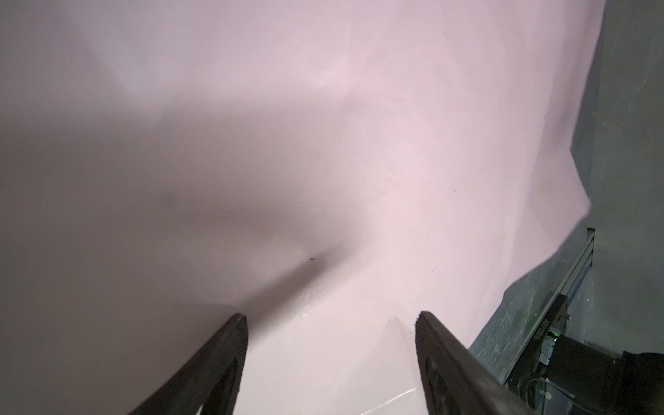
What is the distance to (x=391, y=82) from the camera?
0.362ft

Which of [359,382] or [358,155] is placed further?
[359,382]

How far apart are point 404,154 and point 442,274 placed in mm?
90

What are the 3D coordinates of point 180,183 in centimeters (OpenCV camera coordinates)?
(-5.0, -0.4, 7.7)

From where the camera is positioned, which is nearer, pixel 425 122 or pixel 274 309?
pixel 274 309

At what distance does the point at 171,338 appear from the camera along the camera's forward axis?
81 millimetres

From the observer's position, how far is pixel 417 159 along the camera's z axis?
0.128 metres

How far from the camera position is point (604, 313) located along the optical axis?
523 millimetres

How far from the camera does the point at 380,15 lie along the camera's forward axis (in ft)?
0.342

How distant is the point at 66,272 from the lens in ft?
0.214

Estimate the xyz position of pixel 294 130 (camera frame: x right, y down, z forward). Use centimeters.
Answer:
(-1.5, -2.5, 9.2)

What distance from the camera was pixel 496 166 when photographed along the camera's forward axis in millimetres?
182

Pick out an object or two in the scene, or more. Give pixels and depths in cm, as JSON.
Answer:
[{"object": "paper", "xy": [359, 162], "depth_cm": 10.8}]

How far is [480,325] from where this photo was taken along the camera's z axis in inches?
8.72

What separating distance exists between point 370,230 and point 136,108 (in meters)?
0.102

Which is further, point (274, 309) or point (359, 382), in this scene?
point (359, 382)

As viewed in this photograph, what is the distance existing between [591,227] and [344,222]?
26.58 inches

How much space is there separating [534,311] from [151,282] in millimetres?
436
